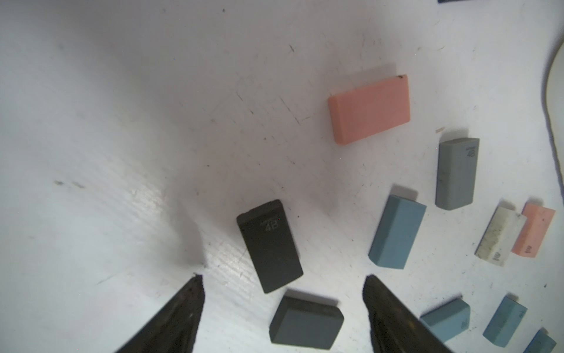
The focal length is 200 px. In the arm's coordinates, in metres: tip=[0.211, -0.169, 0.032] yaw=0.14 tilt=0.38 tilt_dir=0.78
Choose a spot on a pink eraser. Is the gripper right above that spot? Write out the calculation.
Pink eraser: pixel (369, 108)
Going straight down, the gripper lands at: (272, 263)
Gap right in the image: about 0.053 m
Gap up in the image: about 0.077 m
Image right, in the arm's axes = (cos(yaw), sin(yaw)) = (cos(0.14), sin(0.14)) = (0.990, 0.140)
Image up, in the arm's axes = (-sin(yaw), cos(yaw)) = (-0.140, 0.990)
Move = gap right * image right + gap up * image up = 0.053 * (0.990, 0.140) + 0.077 * (-0.140, 0.990) = (0.042, 0.084) m
Target = tip + move = (0.211, -0.169) + (0.042, 0.084) = (0.253, -0.085) m
Length of the move = sqrt(0.042^2 + 0.084^2) = 0.094 m
Lined up (within 0.02 m)? 0.094 >= 0.02, so no
